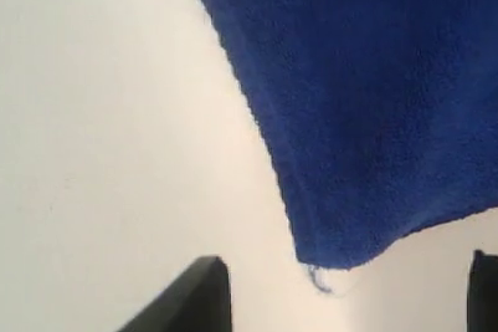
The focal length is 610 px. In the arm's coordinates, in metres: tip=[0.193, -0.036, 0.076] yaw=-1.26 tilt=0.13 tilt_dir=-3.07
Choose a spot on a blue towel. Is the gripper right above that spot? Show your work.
Blue towel: pixel (457, 40)
Where the gripper would land: (353, 150)
Error right in the picture ≈ 0.026 m
Error up in the picture ≈ 0.033 m
Picture right, in the arm's axes = (cos(yaw), sin(yaw)) = (cos(-1.26), sin(-1.26)) = (0.306, -0.952)
Picture up, in the arm's axes = (-sin(yaw), cos(yaw)) = (0.952, 0.306)
Move = error right · picture right + error up · picture up = 0.026 · (0.306, -0.952) + 0.033 · (0.952, 0.306) = (0.039, -0.015) m
Goal = tip + move = (0.193, -0.036) + (0.039, -0.015) = (0.232, -0.051) m
Distance to move = √(0.039² + (-0.015)²) = 0.042 m
Lined up (within 0.02 m)? 0.042 ≥ 0.02, so no
